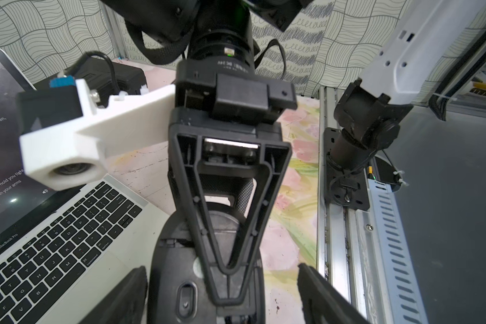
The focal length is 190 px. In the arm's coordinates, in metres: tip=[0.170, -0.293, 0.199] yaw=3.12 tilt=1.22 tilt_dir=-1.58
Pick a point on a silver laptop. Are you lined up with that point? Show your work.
Silver laptop: at (44, 248)
Where the gripper would land if lowered vertically: (222, 278)
Gap right in the picture ≈ -0.255 m
Gap up in the picture ≈ 0.083 m
Picture right, in the arm's axes = (cos(yaw), sin(yaw)) = (cos(3.12), sin(3.12)) = (-1.000, 0.022)
Picture up, in the arm's axes = (-sin(yaw), cos(yaw)) = (-0.022, -1.000)
Move = gap right × picture right + gap up × picture up = -0.255 × (-1.000, 0.022) + 0.083 × (-0.022, -1.000) = (0.253, -0.089) m
Goal = tip + move = (0.170, -0.293) + (0.253, -0.089) = (0.423, -0.382) m
Distance to move = √(0.253² + (-0.089)²) = 0.268 m
Lined up (within 0.02 m)? 0.268 ≥ 0.02, so no
